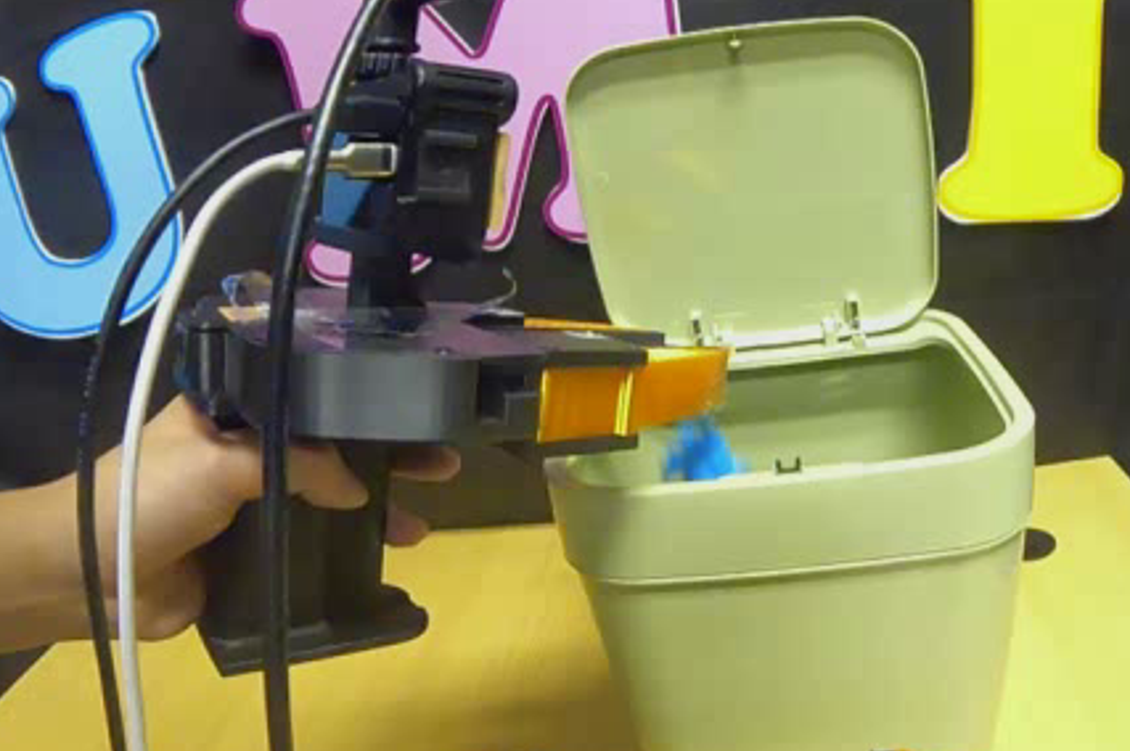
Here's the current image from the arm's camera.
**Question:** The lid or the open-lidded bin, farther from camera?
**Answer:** the lid

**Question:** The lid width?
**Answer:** 189 mm

